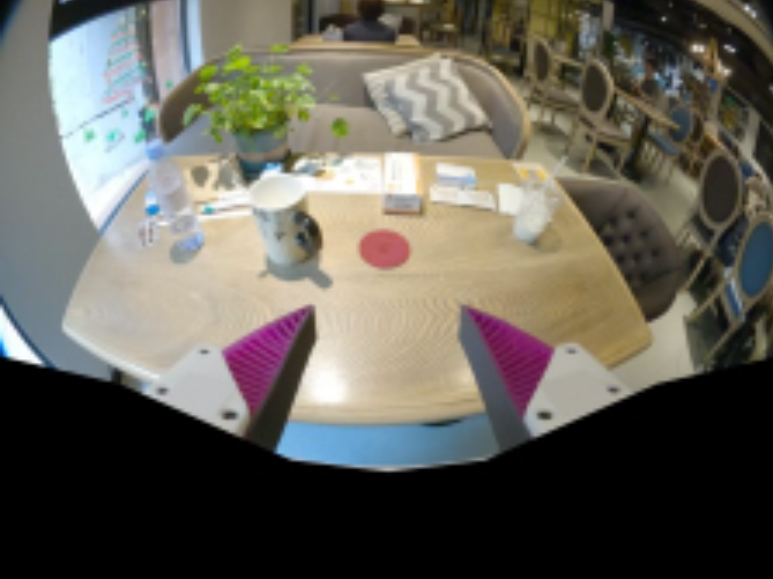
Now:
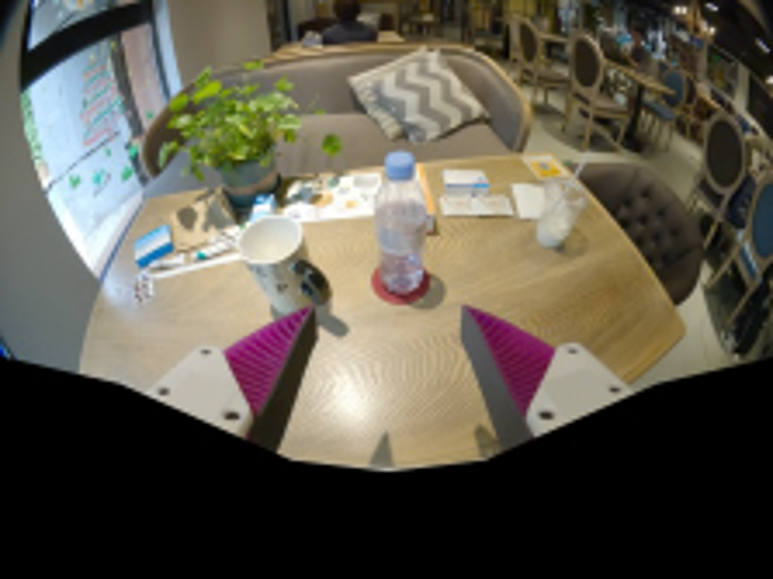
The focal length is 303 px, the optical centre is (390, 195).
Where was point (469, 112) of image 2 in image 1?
[473, 120]
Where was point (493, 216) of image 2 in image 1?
[476, 207]
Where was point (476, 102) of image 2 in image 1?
[481, 111]
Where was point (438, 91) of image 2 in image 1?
[446, 97]
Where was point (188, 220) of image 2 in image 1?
[201, 177]
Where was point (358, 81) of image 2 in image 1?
[372, 78]
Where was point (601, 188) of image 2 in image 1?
[587, 204]
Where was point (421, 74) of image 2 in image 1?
[431, 79]
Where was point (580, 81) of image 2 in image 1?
[587, 105]
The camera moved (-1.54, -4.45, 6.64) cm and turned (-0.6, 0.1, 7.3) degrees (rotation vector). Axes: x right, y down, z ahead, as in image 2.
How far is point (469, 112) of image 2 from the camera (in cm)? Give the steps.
In image 1: (473, 120)
Lens distortion: small
Corrected for the turn = (473, 120) rotated by (0.6, -0.1, -7.3) degrees = (462, 107)
Disparity in x = 462 - 469 = -7 px, too small to triangulate
Depth ~ 131.2 cm
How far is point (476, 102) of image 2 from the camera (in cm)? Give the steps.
In image 1: (481, 111)
Lens distortion: small
Corrected for the turn = (481, 111) rotated by (0.6, -0.1, -7.3) degrees = (469, 97)
Disparity in x = 469 - 476 = -7 px, too small to triangulate
Depth ~ 133.9 cm
